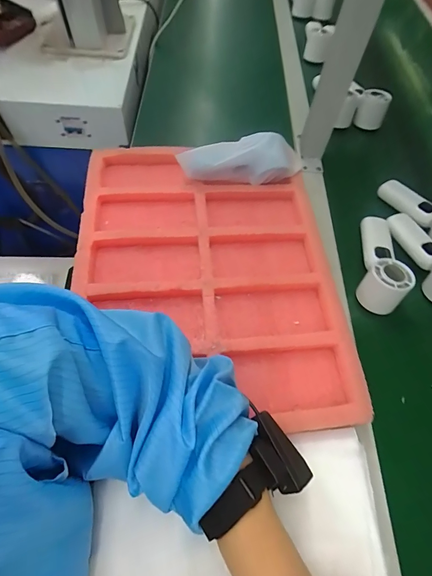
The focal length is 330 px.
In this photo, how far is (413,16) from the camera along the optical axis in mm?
974

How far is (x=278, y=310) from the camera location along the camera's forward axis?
419 millimetres

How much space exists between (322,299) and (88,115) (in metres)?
0.520

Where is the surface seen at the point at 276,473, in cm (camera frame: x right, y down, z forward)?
(5.3, 15.9, 29.0)

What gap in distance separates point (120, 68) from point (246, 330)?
1.908ft

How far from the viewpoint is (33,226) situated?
0.796 meters

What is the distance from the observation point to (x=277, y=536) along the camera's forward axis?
0.260m

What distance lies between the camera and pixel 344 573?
300mm

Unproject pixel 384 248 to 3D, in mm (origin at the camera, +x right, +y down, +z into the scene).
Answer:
(243, -57, 465)

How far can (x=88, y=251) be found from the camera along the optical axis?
427mm

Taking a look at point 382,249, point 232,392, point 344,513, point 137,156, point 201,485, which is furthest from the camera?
point 137,156

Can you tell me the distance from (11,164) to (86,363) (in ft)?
2.083

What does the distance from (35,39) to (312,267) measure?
2.367 feet

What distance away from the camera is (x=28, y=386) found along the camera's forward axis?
0.598 feet

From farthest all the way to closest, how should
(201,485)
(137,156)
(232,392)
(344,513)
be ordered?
1. (137,156)
2. (344,513)
3. (232,392)
4. (201,485)

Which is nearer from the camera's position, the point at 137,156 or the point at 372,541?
the point at 372,541

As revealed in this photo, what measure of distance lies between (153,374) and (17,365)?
10.6 centimetres

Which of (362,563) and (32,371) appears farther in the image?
(362,563)

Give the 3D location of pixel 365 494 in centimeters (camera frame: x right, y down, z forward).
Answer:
(14.8, 20.4, 33.1)

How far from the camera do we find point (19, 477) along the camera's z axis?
16.8 cm

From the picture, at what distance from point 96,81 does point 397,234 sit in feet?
1.965

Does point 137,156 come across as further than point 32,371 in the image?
Yes

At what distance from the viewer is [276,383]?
37.9 cm
